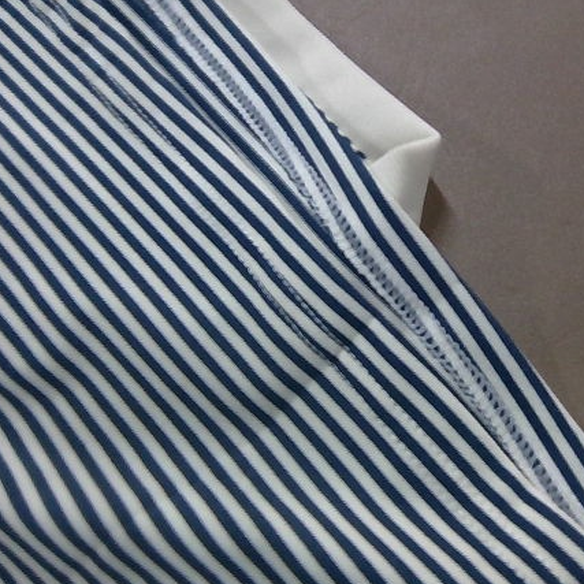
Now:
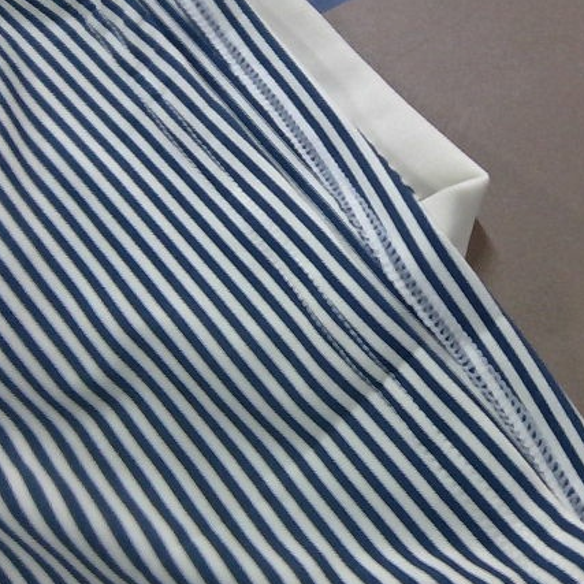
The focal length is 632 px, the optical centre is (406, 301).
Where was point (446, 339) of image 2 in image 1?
[402, 309]
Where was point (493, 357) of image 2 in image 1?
[450, 326]
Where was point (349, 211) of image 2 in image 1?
[298, 180]
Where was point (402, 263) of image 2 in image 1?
[353, 231]
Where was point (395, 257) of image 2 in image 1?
[346, 226]
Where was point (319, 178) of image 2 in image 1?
[268, 148]
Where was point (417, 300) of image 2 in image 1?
[369, 268]
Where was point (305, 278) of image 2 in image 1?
[255, 251]
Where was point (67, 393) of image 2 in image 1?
[16, 379]
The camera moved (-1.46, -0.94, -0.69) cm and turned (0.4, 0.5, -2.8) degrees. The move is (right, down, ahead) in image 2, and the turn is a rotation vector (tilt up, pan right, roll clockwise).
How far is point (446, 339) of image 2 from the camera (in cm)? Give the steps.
In image 1: (402, 309)
Lens distortion: small
With the camera's turn undone = (402, 309) rotated by (-0.4, -0.5, 2.8) degrees = (396, 313)
Parallax in x = 396 - 446 = -50 px
Pixels from centre = 396 - 406 = -10 px
Depth = (focal length * move right - pixels from centre * move ahead) / parallax = (632 * (-1.46) - (-10) * (-0.69)) / (-50) = (-922.72 - 6.9) / (-50) = -929.62 / (-50) = 18.6 cm
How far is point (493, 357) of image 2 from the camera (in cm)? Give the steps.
In image 1: (450, 326)
Lens distortion: small
With the camera's turn undone = (450, 326) rotated by (-0.4, -0.5, 2.8) degrees = (443, 332)
Parallax in x = 443 - 493 = -50 px
Pixels from centre = 443 - 406 = 37 px
Depth = (focal length * move right - pixels from centre * move ahead) / parallax = (632 * (-1.46) - 37 * (-0.69)) / (-50) = (-922.72 - (-25.53)) / (-50) = -897.19 / (-50) = 17.9 cm
